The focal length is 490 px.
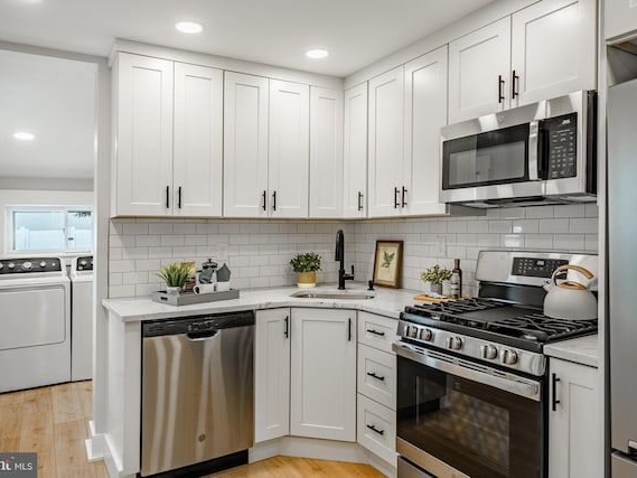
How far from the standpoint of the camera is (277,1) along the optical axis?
2.27 m

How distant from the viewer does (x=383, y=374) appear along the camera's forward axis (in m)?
2.56

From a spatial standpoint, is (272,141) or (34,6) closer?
(34,6)

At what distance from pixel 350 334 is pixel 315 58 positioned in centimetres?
169

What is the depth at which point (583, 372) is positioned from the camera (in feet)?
5.35

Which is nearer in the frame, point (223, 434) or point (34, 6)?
point (34, 6)

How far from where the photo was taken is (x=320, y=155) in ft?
11.0

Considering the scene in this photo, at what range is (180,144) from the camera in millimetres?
2864

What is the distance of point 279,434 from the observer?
2.83 m

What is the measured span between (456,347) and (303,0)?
66.6 inches

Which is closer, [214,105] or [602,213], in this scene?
[602,213]

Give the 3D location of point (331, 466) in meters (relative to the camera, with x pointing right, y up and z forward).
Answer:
(0.08, -1.29, 2.79)

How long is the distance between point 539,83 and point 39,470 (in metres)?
3.20

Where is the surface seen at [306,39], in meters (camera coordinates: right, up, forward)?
(-0.07, 1.11, 2.74)

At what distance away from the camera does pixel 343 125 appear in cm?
341

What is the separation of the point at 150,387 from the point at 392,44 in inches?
89.9

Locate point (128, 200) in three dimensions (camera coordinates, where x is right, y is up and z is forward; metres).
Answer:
(-1.06, 0.21, 2.72)

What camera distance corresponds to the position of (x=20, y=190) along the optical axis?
4817 millimetres

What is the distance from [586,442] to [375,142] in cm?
203

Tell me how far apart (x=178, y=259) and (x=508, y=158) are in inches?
81.5

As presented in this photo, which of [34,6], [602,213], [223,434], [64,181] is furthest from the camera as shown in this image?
[64,181]

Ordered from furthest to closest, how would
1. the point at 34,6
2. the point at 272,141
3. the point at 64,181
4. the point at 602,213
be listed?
the point at 64,181
the point at 272,141
the point at 34,6
the point at 602,213

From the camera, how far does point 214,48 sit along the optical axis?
2.87 meters
